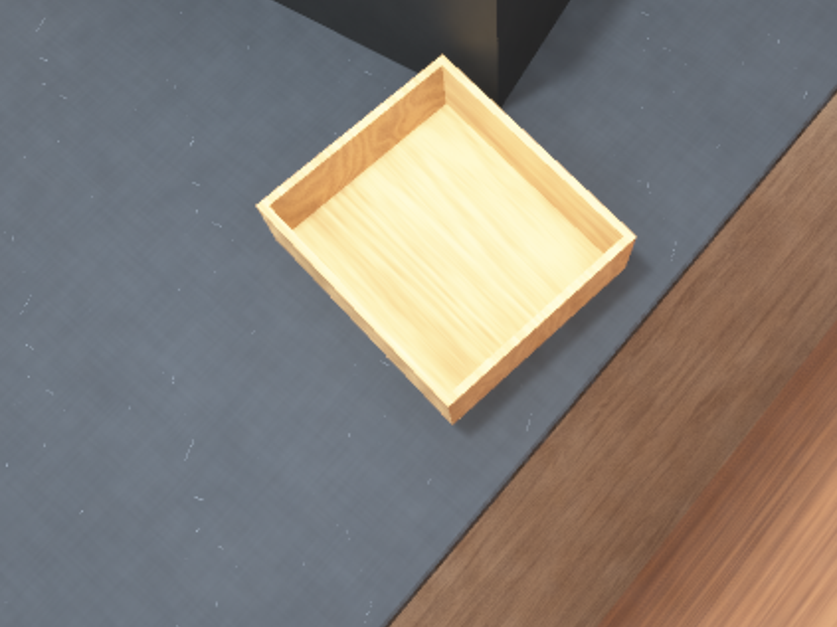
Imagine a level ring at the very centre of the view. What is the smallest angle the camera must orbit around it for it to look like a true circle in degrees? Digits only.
20

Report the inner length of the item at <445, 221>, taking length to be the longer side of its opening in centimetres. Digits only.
16.3

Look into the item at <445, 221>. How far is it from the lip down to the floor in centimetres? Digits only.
4.4

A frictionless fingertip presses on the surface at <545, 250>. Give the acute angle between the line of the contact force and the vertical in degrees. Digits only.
0

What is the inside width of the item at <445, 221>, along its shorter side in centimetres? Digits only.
14.4

